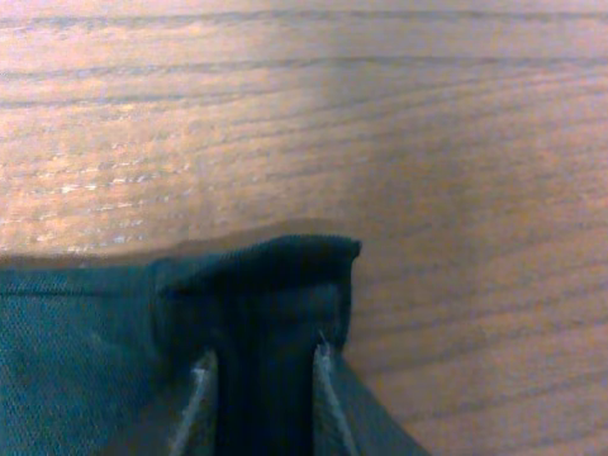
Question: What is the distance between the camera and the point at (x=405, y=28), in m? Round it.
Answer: about 0.13 metres

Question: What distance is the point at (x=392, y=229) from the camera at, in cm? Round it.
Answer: about 11 centimetres

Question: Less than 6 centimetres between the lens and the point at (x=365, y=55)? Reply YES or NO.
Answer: NO

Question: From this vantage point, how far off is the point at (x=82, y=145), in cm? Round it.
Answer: about 11 centimetres

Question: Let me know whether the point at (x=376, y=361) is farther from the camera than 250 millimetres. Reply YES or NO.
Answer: NO

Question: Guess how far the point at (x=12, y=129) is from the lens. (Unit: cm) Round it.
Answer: about 11 centimetres

